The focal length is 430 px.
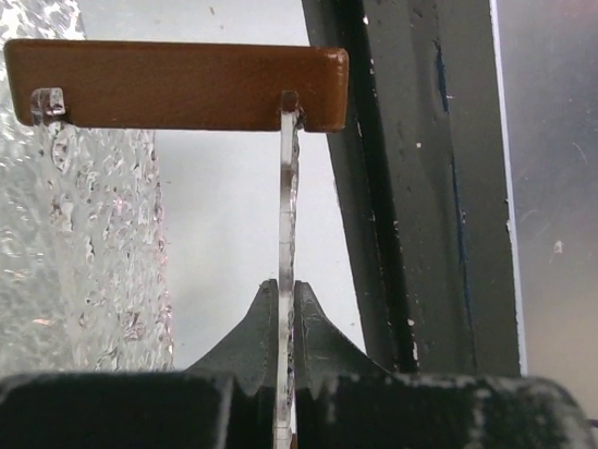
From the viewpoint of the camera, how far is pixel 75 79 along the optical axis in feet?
0.33

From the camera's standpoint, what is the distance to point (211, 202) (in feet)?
0.76

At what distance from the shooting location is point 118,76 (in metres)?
0.10

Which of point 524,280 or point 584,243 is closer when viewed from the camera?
point 524,280

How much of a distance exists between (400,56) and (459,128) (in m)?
0.07

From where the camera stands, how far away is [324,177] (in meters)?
0.27

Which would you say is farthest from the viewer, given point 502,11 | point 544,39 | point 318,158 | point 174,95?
point 544,39

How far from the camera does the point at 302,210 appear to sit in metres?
0.26

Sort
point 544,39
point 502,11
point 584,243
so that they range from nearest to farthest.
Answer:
point 502,11 → point 544,39 → point 584,243

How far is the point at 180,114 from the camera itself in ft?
0.34

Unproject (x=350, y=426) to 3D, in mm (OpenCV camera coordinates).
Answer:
(4, 15, 31)

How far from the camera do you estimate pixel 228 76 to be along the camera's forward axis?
0.10 metres

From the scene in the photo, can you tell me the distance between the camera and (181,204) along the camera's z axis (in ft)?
0.73

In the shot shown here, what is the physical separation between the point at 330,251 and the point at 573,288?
0.30 m

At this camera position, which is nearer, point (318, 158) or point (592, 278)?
point (318, 158)

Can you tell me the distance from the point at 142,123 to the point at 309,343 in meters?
0.07

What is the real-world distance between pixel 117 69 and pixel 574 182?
427 millimetres

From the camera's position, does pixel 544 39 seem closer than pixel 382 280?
No

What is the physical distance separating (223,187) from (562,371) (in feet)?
1.36

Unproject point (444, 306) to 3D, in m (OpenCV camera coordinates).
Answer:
(0.114, 0.064, 0.333)

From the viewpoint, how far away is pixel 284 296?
4.42 inches

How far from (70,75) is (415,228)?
0.25 m

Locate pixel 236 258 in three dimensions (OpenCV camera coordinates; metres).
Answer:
(-0.035, 0.019, 0.242)
